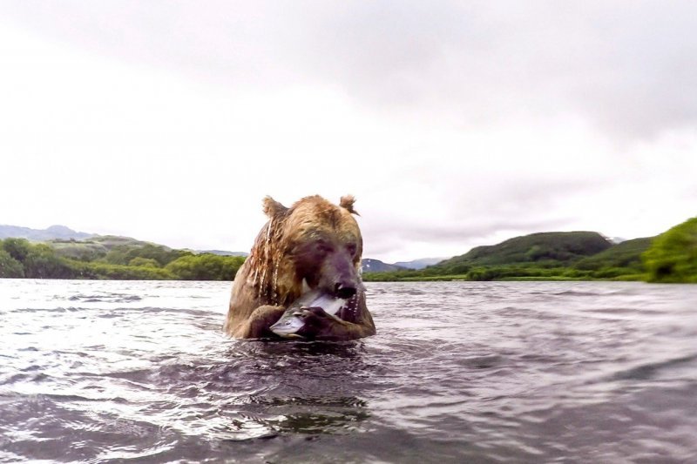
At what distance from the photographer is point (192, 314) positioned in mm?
14828

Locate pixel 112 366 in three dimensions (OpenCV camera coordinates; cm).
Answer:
(-309, 176, 612)

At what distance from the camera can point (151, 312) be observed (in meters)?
15.6

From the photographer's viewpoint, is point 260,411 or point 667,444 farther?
point 260,411

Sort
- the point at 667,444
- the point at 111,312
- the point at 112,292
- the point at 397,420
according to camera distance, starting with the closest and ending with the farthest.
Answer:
1. the point at 667,444
2. the point at 397,420
3. the point at 111,312
4. the point at 112,292

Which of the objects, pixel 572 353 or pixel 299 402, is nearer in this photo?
pixel 299 402

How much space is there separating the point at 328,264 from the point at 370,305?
38.9ft

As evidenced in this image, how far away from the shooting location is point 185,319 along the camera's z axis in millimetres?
12961

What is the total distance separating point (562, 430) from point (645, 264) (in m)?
36.9

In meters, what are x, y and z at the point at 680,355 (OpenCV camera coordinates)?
(3.70, 1.38, 5.20)

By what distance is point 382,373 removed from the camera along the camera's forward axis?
17.7 feet

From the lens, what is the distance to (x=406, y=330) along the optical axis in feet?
32.4

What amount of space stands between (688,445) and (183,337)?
8.23 metres

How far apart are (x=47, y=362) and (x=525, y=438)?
6.09 meters

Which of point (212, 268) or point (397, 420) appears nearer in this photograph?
point (397, 420)

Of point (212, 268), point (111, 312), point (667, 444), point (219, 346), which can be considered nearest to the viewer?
point (667, 444)

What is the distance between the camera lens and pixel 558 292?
25422mm

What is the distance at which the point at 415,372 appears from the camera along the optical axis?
544 cm

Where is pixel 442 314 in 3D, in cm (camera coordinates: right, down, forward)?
(282, 249, 1405)

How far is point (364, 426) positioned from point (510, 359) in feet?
10.0

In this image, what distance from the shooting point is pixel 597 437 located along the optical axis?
309cm

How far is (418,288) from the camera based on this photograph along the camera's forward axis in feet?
139

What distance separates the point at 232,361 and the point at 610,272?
73.4 meters
